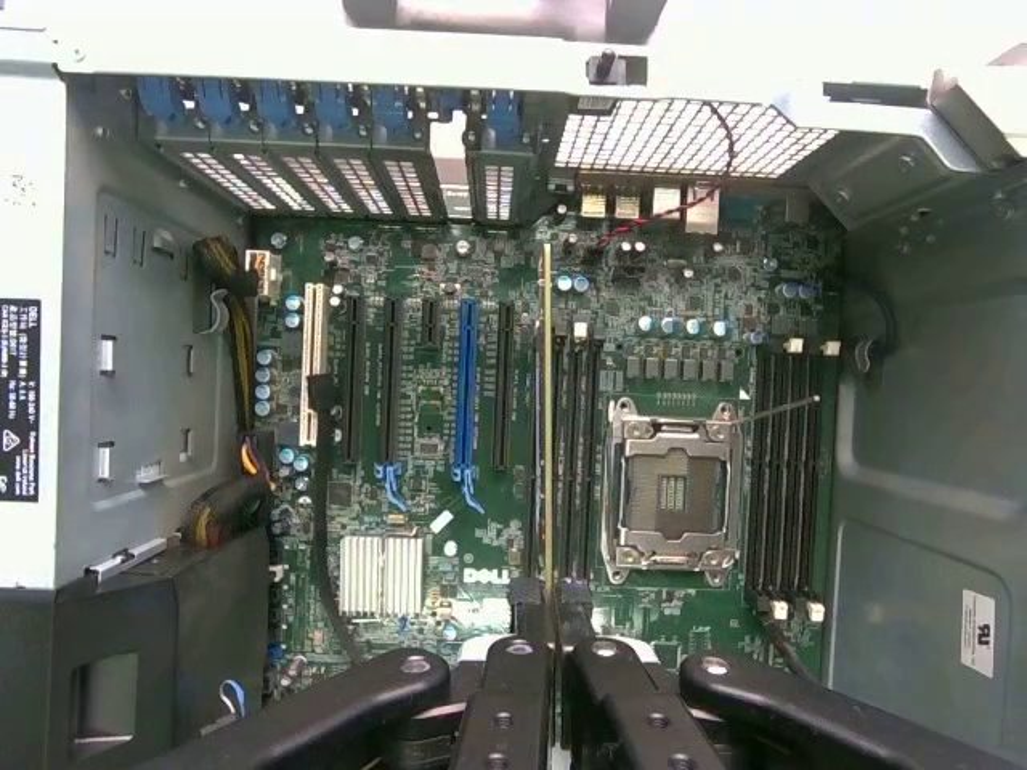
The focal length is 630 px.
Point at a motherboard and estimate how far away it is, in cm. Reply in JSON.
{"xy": [690, 377], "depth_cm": 34.7}
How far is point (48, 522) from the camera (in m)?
0.201
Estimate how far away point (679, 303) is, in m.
0.353
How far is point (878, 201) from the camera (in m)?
0.272
